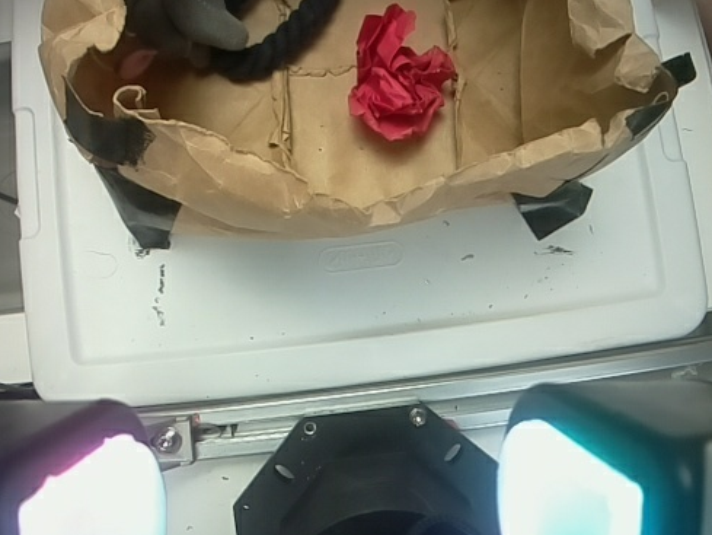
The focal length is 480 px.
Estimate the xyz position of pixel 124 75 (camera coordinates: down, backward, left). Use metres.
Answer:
(-0.104, -0.245, 0.124)

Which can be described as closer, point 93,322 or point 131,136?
point 131,136

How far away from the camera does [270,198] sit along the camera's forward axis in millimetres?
155

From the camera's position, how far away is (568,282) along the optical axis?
0.288 metres

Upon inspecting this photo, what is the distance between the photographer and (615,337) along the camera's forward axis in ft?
0.941

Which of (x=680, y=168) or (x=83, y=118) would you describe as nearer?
(x=83, y=118)

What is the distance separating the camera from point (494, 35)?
294 mm

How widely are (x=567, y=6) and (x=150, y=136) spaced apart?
171 mm

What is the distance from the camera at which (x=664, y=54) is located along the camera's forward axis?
0.296 meters

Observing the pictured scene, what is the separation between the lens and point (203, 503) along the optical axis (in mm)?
276

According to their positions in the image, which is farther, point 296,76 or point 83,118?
point 296,76

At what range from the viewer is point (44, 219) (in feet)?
0.897

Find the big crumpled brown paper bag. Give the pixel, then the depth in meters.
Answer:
(306, 188), 0.149 meters

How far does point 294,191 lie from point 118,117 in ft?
0.204

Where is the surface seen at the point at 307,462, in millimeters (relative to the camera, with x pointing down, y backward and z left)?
(106, -258, 25)

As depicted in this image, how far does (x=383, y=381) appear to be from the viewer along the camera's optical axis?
0.280 metres

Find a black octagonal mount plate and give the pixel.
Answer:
[351, 489]

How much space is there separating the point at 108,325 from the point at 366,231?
0.197 metres

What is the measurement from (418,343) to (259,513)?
0.128 meters
